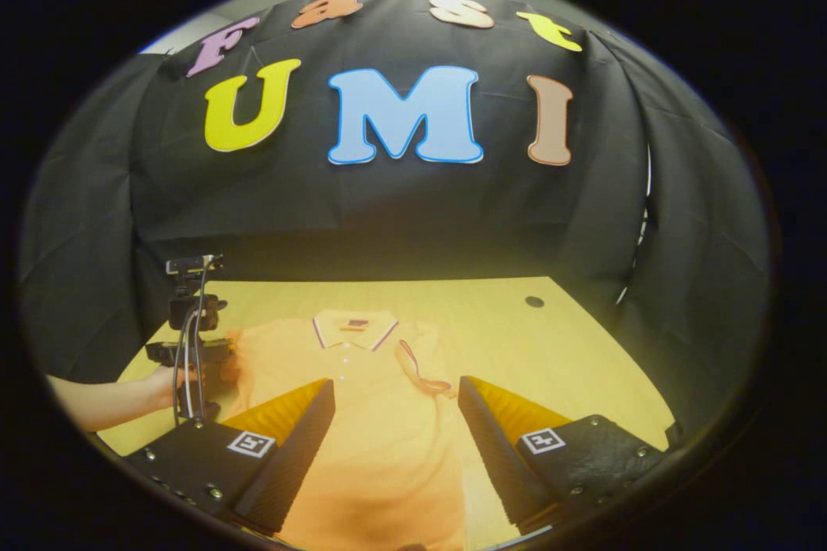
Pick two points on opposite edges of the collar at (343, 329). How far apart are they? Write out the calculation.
True size ≈ 15.8 cm
Edge pixels: (315, 329), (392, 331)
Apparent size = √((392 - 315)² + (331 - 329)²) = 77 px
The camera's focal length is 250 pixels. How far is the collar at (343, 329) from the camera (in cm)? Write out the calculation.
Depth = focal length · true size / apparent size = 250 · 15.8 / 77 = 51.3 cm
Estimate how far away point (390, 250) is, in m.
0.644
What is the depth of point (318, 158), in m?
0.507
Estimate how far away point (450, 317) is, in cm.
54.7
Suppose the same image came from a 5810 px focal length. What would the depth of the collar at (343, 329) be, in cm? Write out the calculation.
Depth = focal length · true size / apparent size = 5810 · 15.8 / 77 = 1192.2 cm
